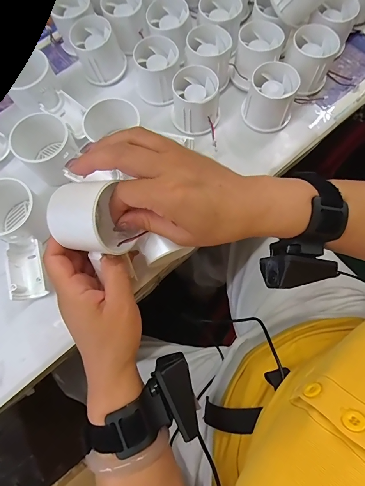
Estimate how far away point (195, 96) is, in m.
0.32
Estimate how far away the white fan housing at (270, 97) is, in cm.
33.9
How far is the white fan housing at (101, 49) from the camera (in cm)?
36.7
